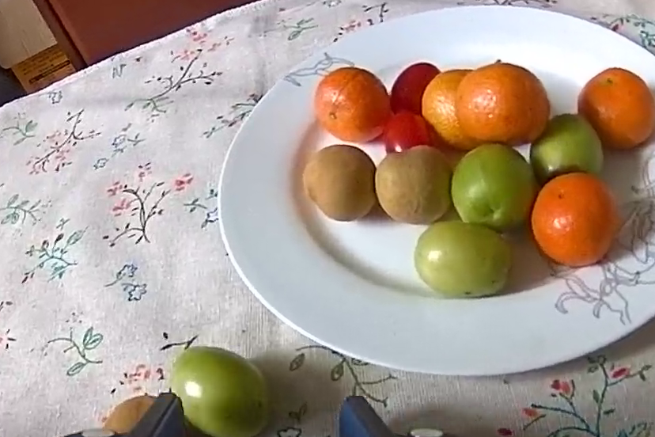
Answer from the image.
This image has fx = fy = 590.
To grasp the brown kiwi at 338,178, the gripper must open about 2.6 centimeters.
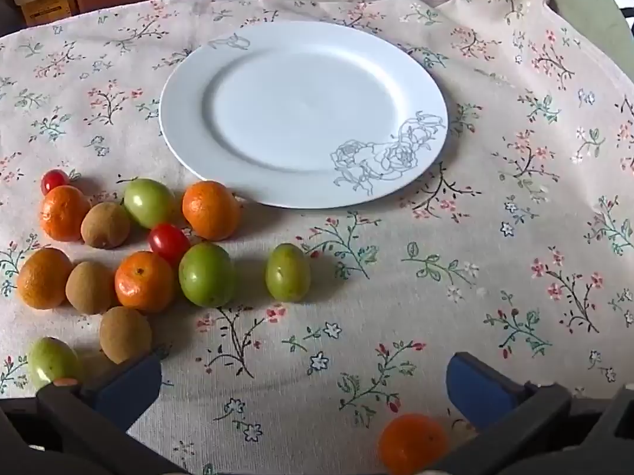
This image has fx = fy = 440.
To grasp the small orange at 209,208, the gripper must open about 2.8 centimeters.
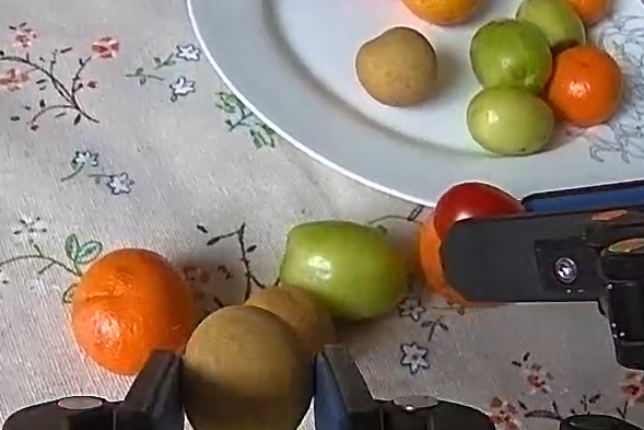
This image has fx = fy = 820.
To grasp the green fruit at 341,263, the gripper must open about 3.4 centimeters.
